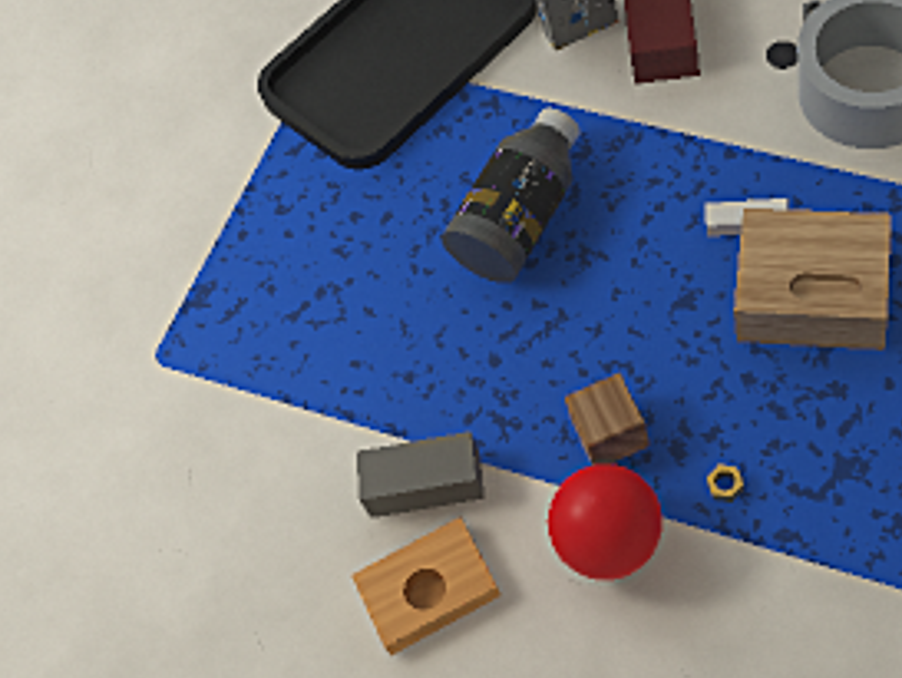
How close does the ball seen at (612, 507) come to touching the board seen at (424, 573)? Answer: 4 centimetres.
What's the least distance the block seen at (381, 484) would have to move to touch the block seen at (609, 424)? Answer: 6 centimetres.
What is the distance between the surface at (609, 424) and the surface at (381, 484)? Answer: 14 centimetres.
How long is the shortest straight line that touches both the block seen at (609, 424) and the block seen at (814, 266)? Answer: 8 centimetres.
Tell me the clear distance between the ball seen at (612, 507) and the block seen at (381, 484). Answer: 5 centimetres.
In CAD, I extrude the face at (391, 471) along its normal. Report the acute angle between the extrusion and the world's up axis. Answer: 0°.
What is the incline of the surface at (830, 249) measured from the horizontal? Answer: 0°.
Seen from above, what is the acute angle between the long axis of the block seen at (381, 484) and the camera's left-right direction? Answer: 5°.
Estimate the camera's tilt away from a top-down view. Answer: 30°.
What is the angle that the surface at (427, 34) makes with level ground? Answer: 0°.
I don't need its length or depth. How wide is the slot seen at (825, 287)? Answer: 2 centimetres.
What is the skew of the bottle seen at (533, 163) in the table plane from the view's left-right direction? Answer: 60°.
